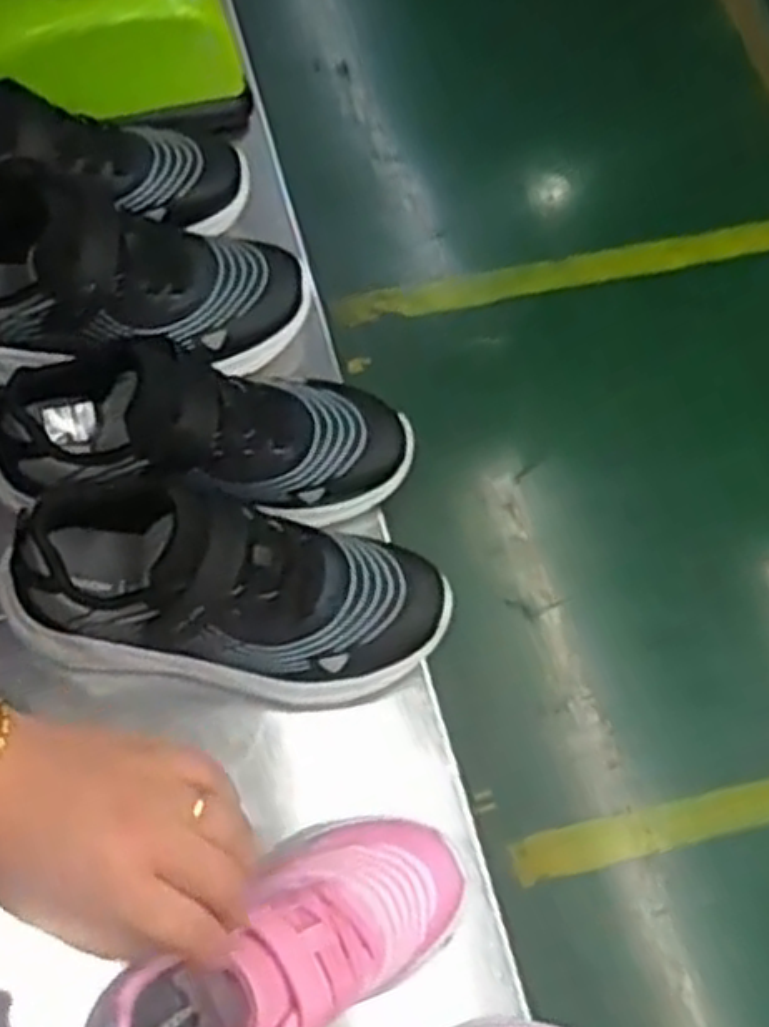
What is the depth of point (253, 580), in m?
0.510
